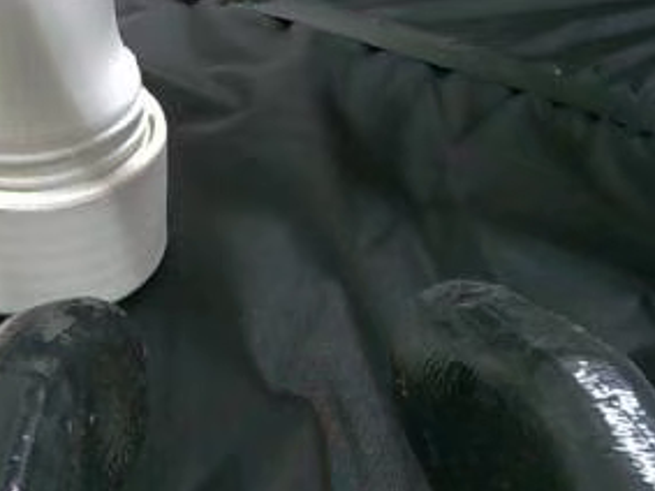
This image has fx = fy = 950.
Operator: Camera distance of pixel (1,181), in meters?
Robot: Approximately 0.190 meters.
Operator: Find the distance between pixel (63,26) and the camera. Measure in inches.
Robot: It's roughly 7.1 inches from the lens.
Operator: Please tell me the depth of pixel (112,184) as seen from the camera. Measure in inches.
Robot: The camera is 7.8 inches from pixel (112,184).
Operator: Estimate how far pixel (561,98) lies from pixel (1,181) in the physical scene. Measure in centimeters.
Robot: Around 17.6 centimeters, point to point.
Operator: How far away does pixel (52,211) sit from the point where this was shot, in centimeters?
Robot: Somewhere near 19.3 centimeters.
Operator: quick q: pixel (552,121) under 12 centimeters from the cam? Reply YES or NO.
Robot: NO
